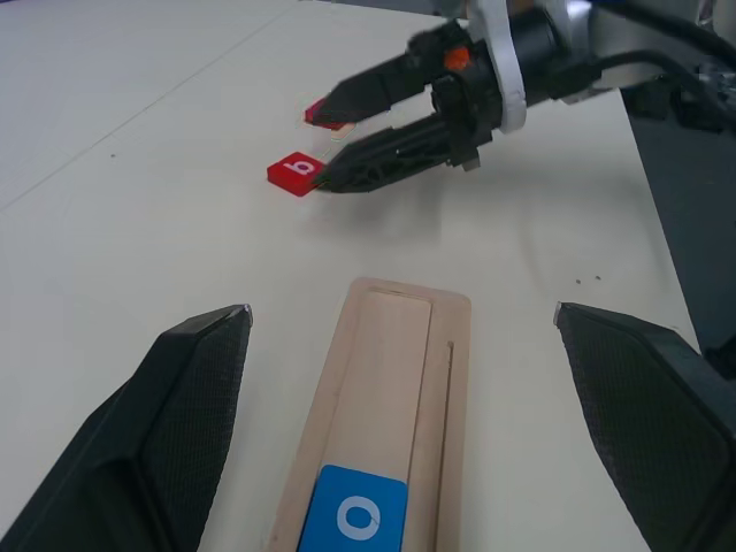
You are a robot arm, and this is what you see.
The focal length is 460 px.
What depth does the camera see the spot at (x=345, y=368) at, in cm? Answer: 21.0cm.
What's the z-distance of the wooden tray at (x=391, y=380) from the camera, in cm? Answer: 20.9cm.
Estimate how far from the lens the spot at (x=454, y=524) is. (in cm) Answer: 16.6cm.
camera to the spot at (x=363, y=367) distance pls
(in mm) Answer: 212mm.
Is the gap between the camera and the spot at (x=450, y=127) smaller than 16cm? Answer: No.
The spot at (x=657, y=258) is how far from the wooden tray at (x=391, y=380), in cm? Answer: 20.0cm.
